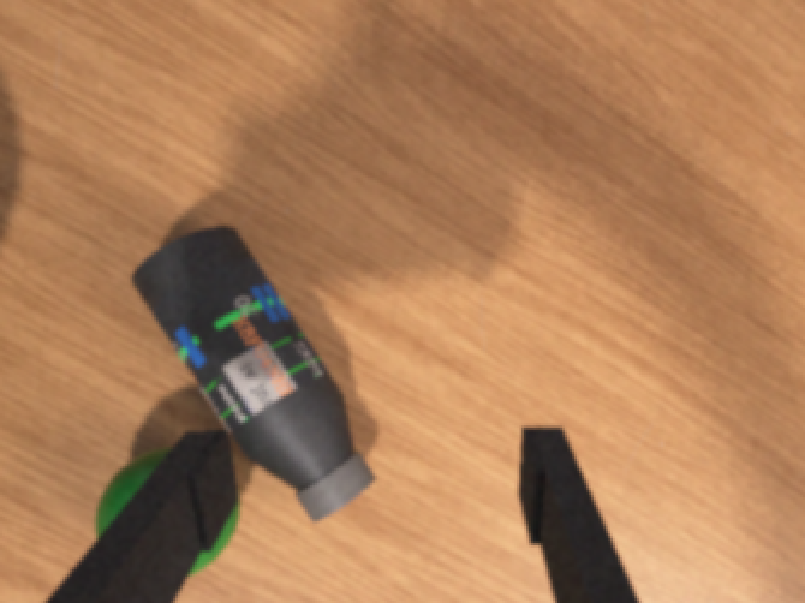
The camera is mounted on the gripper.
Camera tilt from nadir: 18°
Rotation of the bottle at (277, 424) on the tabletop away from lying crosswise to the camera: 57°
